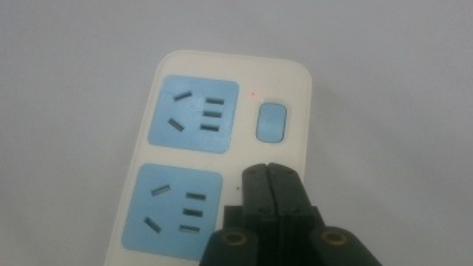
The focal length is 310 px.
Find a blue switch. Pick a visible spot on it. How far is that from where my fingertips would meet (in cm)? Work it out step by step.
Where the fingertips would meet: pixel (264, 185), depth ≈ 11.2 cm
Blue switch: pixel (270, 122), depth ≈ 12.8 cm
Ahead = object depth - fingertip depth = 12.8 - 11.2 = 1.6 cm
Right of the fingertips ≈ 0.4 cm
Down from the fingertips ≈ -2.6 cm
Straight-line distance = √(ahead² + right² + down²) = √(1.6² + 0.4² + (-2.6)²) = 3.1 cm
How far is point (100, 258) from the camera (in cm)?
14.2
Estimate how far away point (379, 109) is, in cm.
16.0
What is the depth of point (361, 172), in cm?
15.0
